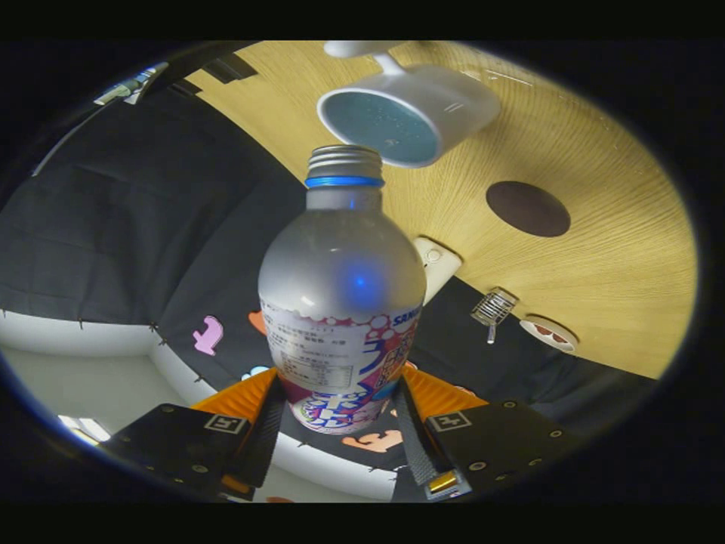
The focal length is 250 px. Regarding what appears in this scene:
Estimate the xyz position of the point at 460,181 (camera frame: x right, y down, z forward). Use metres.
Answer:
(0.098, -0.101, 0.215)

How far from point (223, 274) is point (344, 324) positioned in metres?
0.896

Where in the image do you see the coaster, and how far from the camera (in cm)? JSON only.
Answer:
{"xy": [528, 208], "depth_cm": 17.4}

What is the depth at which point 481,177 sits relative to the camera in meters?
0.184

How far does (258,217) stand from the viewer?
31.56 inches

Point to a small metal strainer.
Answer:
[493, 308]

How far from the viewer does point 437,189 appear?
25.9 cm

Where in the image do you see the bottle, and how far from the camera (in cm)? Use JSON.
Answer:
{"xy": [341, 302], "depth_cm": 7.1}

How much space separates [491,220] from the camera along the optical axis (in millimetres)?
242

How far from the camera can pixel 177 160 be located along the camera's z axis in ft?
1.548

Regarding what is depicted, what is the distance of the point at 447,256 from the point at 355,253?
405mm

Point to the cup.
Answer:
(408, 113)

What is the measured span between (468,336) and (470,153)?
2.476 ft

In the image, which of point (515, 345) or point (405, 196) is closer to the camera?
point (405, 196)

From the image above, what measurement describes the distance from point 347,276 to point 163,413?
0.092 metres

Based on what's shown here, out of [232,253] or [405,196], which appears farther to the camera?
[232,253]

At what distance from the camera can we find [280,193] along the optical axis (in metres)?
0.799

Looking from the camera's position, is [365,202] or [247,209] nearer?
[365,202]

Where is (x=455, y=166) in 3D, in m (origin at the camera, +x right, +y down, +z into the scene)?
(0.087, -0.109, 0.195)

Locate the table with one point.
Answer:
[596,257]

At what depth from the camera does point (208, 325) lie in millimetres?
820

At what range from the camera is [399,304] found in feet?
0.253
